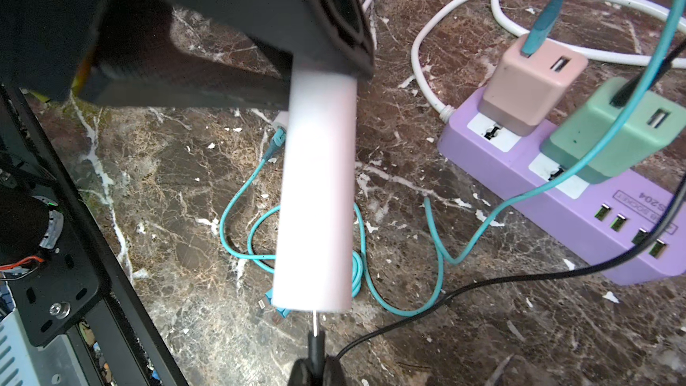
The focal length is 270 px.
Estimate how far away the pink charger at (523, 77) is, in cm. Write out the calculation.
Physical size ~ 4.1 cm
Opposite edges: (500, 59), (557, 103)
Size in the image = sqrt((557 - 500)**2 + (103 - 59)**2) = 72 px
Distance from the camera = focal length * physical size / size in the image = 270 * 4.1 / 72 = 15.4 cm
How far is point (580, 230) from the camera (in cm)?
17.3
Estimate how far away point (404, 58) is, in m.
0.268
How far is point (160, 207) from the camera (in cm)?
25.3
